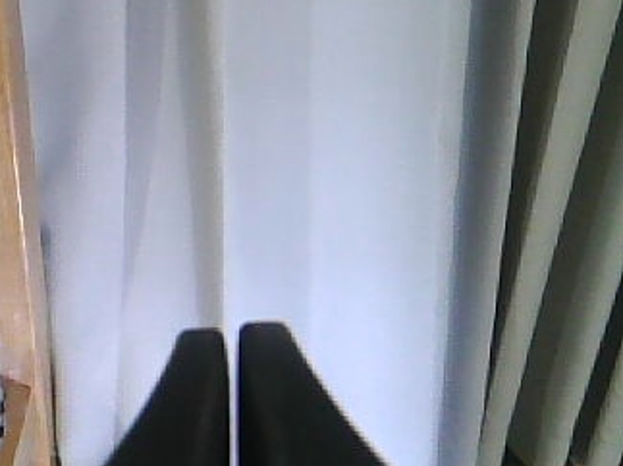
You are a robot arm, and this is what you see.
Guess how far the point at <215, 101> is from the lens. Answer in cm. Around 81.9 cm
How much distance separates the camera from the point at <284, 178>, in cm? Around 89.9 cm
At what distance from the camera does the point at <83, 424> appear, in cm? Around 98.0 cm
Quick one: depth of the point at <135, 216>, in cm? Around 93.1 cm
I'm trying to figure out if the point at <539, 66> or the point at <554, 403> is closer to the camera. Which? The point at <539, 66>
